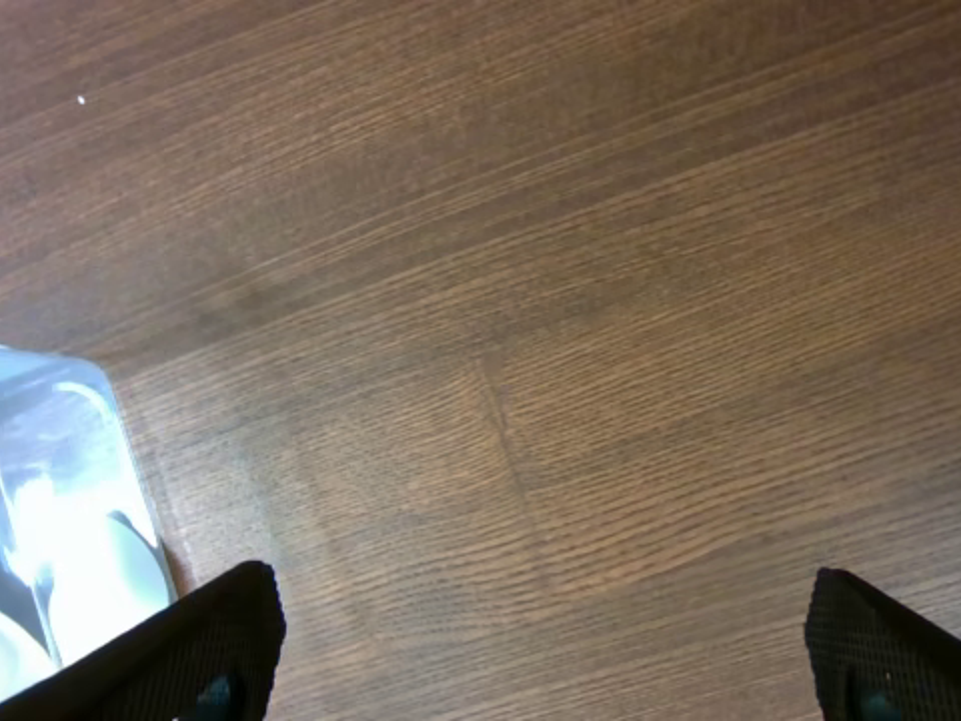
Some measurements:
[request] The gripper tips — how far from the container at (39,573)?
[reply] 11.3 inches
